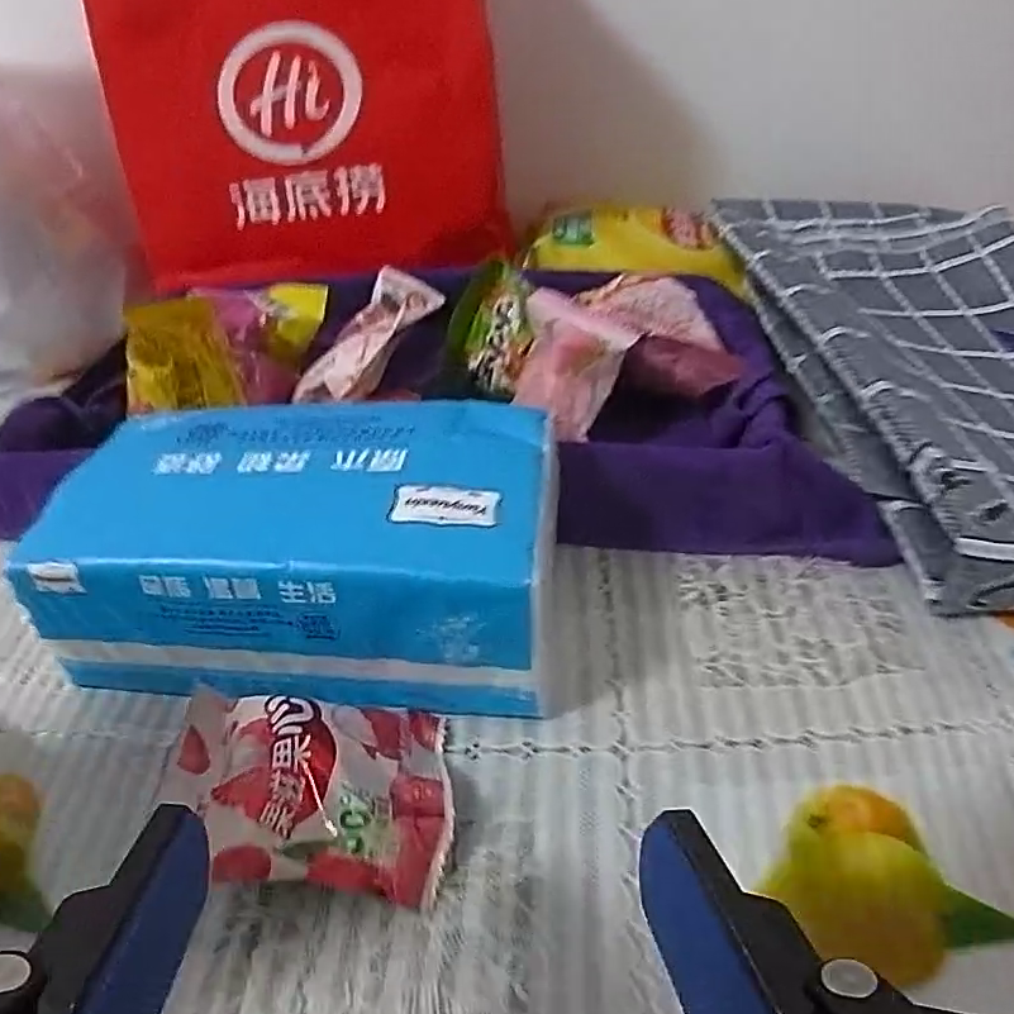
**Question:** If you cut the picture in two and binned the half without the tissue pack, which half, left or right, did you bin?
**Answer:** right

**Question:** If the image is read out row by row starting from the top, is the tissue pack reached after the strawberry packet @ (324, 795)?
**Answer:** no

